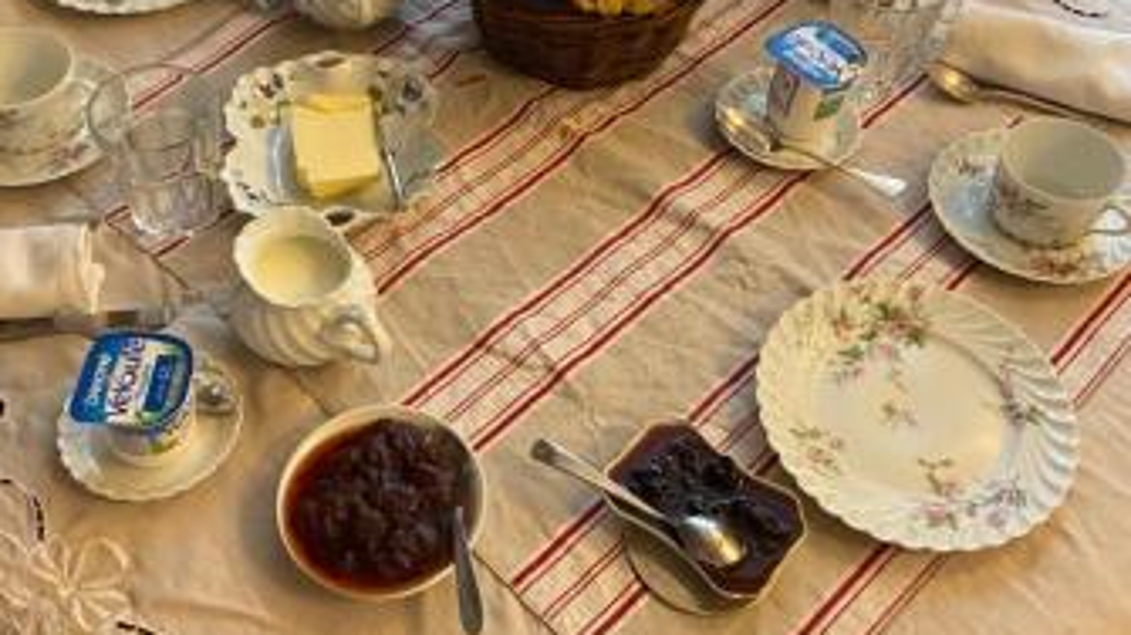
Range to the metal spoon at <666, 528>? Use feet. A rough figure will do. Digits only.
4
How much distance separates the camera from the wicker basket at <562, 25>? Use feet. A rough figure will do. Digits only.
5
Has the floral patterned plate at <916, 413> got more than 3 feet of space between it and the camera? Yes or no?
yes
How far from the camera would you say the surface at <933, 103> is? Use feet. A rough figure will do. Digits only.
5
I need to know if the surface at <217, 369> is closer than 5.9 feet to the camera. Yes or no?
yes
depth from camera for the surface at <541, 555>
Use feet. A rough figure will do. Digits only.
4
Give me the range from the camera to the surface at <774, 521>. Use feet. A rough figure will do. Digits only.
4
